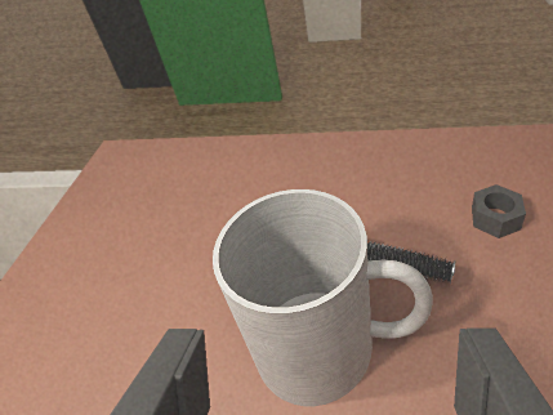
**Question:** Pixel (111, 178) is on the left or the right of the end effector?
[1] right [2] left
**Answer:** [2]

**Question:** Which way, and how far, should the hand shift sideways to be centered on the bolt?
[1] 6.3 cm left [2] 6.3 cm right
**Answer:** [2]

**Question:** Operator check: the mug left or right of TCP?
[1] right [2] left
**Answer:** [2]

**Question:** Tell me the along-axis distance from the gripper's tips to the mug.
[1] 62.1 cm [2] 34.2 cm [3] 112.8 cm [4] 18.8 cm
**Answer:** [4]

**Question:** Give me the fingertip distance to the nut.
[1] 60.8 cm [2] 30.5 cm
**Answer:** [2]

